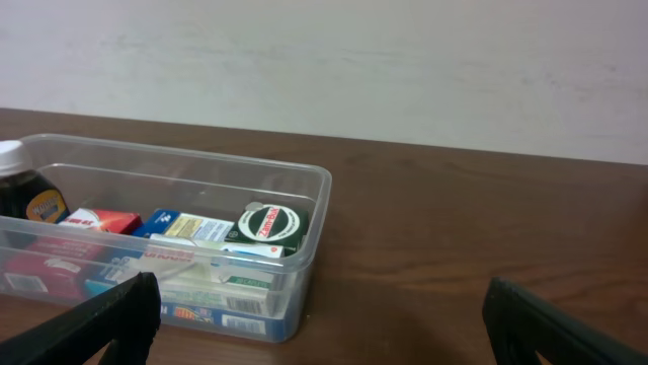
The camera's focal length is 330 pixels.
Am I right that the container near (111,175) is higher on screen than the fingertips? Yes
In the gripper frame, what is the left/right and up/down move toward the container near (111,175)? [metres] Left 0.229 meters, down 0.070 meters
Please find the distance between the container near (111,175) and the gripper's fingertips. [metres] Around 0.346 meters
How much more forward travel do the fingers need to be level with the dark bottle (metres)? Around 0.183 meters
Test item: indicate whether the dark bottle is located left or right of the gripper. Left
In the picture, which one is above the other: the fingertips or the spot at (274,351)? The fingertips
